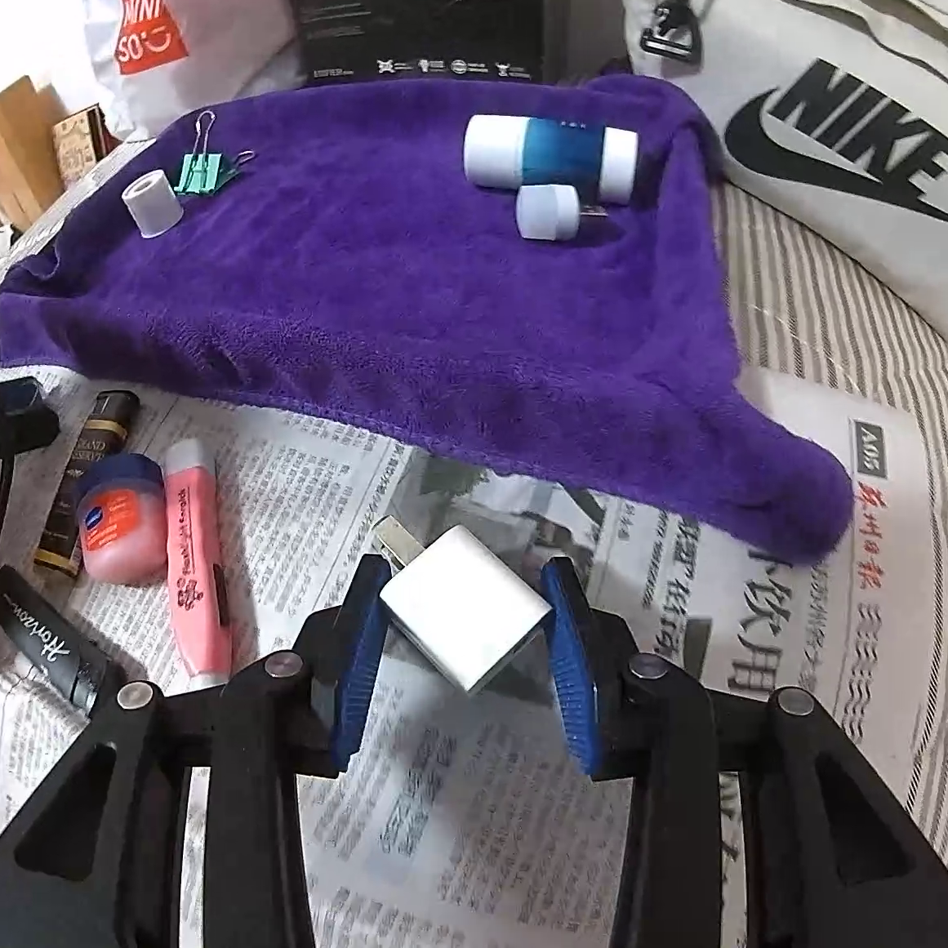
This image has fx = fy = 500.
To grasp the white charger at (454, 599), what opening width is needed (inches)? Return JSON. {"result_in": 1.0}
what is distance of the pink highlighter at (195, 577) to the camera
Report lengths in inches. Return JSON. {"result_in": 4.8}
